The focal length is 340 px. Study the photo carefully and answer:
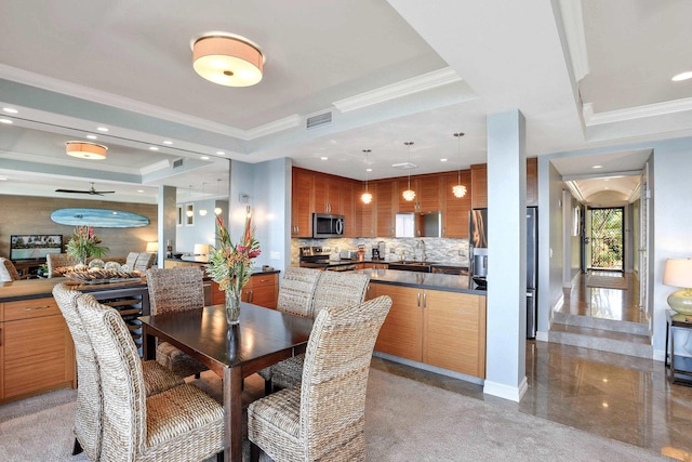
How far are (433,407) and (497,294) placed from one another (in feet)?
3.53

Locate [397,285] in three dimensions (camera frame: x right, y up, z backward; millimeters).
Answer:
(543, -571, -3568)

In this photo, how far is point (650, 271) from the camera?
13.4 feet

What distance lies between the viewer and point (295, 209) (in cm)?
553

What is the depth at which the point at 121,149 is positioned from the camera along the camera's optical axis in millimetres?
5324

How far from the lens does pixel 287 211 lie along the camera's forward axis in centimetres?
487

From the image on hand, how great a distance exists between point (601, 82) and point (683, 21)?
0.84 metres

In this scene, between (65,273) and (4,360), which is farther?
(65,273)

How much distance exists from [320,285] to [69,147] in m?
4.16

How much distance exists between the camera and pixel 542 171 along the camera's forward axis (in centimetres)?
458

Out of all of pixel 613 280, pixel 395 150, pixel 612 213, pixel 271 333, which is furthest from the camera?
pixel 612 213

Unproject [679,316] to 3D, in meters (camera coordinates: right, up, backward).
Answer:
(3.37, -0.86, -3.41)

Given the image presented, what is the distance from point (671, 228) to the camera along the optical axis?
151 inches

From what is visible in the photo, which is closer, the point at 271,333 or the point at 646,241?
the point at 271,333

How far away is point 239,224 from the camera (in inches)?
200

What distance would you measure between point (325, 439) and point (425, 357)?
6.64 feet

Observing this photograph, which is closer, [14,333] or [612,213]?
[14,333]

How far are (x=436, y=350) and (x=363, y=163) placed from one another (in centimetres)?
304

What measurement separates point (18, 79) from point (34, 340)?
217 cm

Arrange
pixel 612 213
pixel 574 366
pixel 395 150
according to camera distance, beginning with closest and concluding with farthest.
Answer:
pixel 574 366 < pixel 395 150 < pixel 612 213

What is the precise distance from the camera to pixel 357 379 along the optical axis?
1729 millimetres

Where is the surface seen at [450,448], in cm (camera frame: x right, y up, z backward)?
(67, -139, -217)

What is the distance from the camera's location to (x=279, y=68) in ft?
9.00
